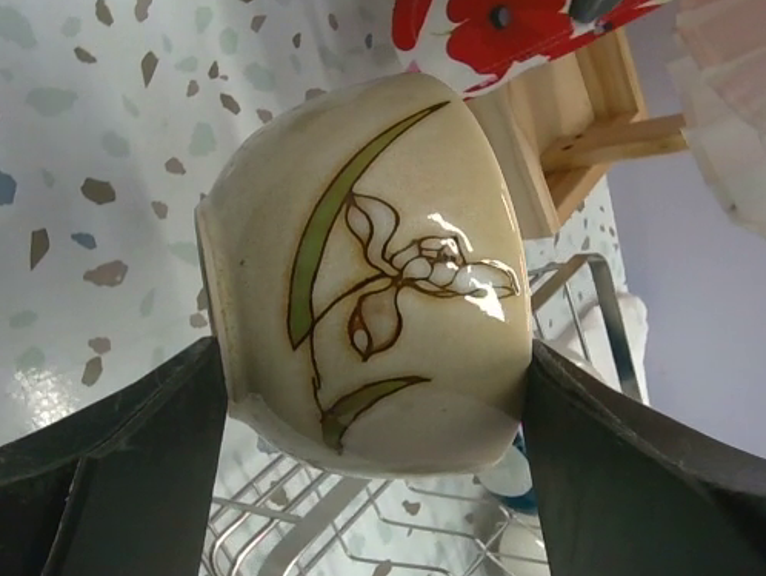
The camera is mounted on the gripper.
Does the beige bowl have a width larger than 100 millimeters? Return JSON. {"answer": false}
Give the depth of the painted flower located at (432, 265) relative to the camera. (in mm) Return JSON. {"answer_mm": 125}
